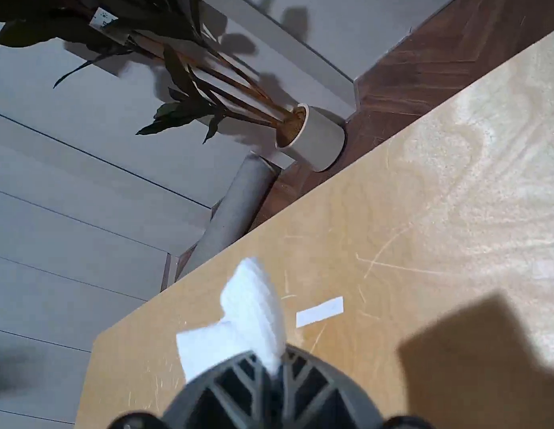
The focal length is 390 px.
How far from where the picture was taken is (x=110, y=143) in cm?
216.0

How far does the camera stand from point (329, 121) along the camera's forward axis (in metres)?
1.654

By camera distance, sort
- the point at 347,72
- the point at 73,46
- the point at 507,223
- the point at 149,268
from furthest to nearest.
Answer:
1. the point at 149,268
2. the point at 347,72
3. the point at 73,46
4. the point at 507,223

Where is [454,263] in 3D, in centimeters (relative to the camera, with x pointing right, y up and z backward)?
(8.7, -2.3, -18.4)

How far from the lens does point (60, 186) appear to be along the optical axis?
219.2cm

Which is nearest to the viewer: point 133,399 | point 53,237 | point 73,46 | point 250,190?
point 133,399

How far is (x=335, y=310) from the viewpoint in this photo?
9.37 inches

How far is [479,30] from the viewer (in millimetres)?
1304

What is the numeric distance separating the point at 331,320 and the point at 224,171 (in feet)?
7.107

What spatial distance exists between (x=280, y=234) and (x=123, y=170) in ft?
7.371

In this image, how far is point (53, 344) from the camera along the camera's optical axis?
2.030 m

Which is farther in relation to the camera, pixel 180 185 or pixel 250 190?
pixel 180 185

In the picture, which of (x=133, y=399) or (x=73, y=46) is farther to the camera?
(x=73, y=46)

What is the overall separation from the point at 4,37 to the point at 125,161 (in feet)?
3.909

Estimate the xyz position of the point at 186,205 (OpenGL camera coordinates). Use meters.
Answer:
(-0.594, 0.061, -2.551)

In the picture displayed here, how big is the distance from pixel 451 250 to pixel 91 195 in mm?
2398

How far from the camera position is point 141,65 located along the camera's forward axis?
1.545 metres

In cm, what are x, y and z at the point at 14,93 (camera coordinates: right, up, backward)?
(-135.2, 63.8, -187.3)

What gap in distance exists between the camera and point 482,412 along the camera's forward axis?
0.476 ft

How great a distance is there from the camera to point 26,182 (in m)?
2.144

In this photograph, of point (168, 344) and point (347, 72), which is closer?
point (168, 344)

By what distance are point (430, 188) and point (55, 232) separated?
2.550 m

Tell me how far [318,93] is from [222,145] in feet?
2.329
